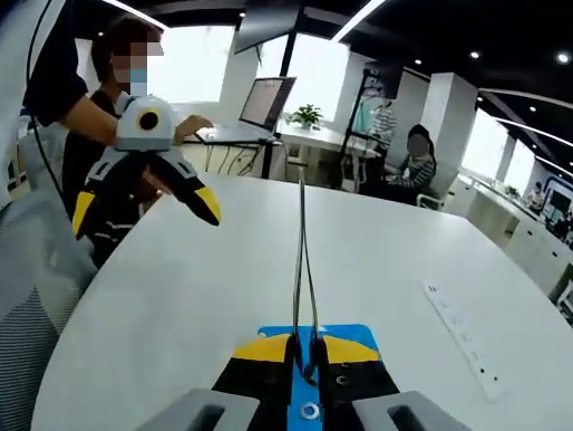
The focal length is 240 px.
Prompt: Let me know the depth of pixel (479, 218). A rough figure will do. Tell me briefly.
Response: The camera sees pixel (479, 218) at a depth of 222 centimetres.

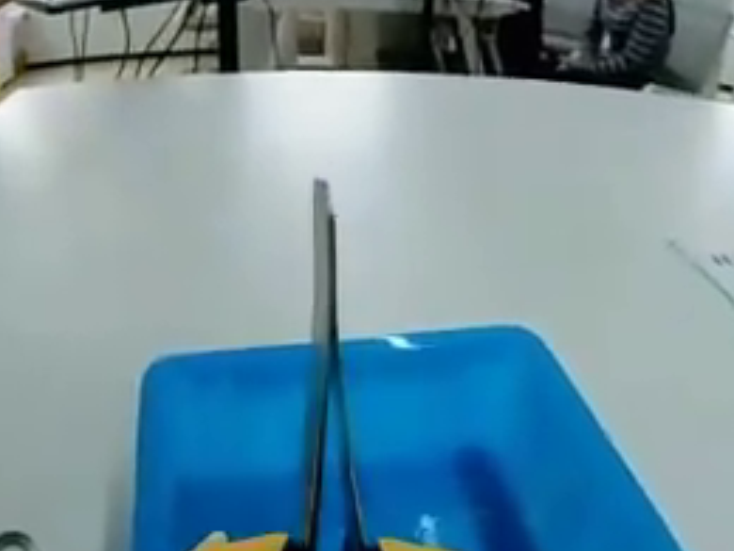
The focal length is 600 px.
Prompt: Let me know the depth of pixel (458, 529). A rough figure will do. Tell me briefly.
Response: The camera sees pixel (458, 529) at a depth of 18 centimetres.

